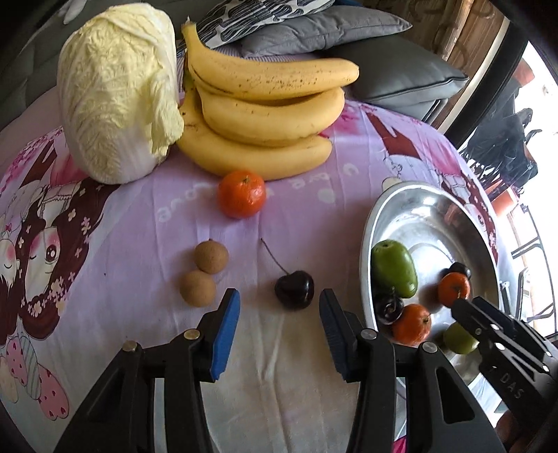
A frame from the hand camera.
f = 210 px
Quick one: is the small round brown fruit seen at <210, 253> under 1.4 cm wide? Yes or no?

No

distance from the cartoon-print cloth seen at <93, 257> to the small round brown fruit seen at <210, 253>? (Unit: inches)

~4.6 in

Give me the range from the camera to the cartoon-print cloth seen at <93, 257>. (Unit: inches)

~5.4 in

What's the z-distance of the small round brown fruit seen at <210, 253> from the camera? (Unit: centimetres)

~14.2 cm

